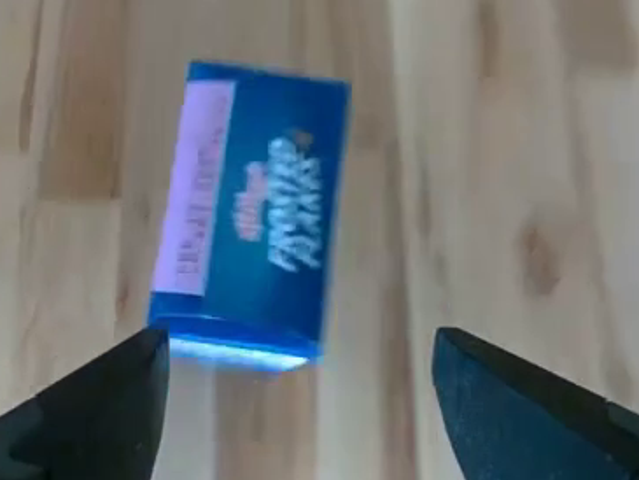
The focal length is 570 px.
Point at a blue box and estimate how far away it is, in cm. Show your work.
Position in the image: (244, 258)
Edge pixels: (169, 207), (332, 227)
Span in pixels = sqrt((332 - 169)^2 + (227 - 207)^2) = 164 px
Real span ≈ 4.0 cm
Depth = focal length * real span / span in pixels = 570 * 4.0 / 164 = 13.9 cm
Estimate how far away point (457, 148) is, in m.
0.278
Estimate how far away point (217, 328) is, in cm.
13.4
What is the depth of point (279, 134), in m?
0.145
